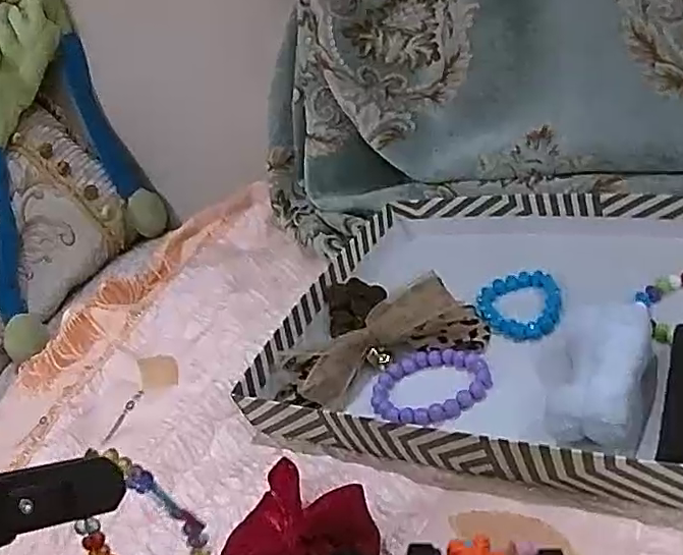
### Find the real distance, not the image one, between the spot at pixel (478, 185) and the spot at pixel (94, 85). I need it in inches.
Around 27.4in.

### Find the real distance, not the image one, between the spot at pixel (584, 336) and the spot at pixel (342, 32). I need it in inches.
Around 14.3in.

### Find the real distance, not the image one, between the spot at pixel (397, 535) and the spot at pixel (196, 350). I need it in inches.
Around 11.7in.

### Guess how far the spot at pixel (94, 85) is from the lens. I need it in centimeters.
Around 91.6cm.

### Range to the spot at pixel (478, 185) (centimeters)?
Around 51.1cm.

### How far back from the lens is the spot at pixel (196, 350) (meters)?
Around 0.534m.

